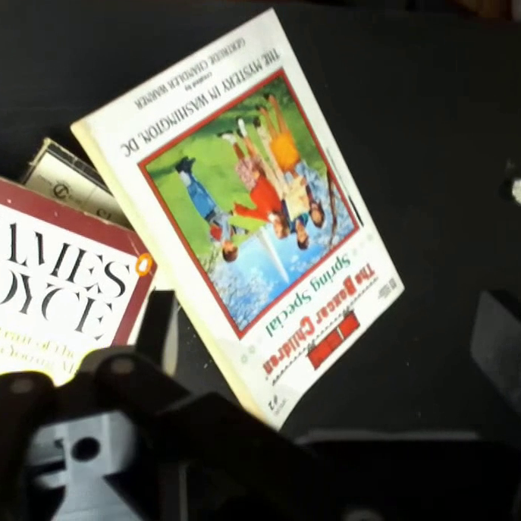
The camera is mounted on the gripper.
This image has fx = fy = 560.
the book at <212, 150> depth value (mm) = 283
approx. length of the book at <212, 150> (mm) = 194
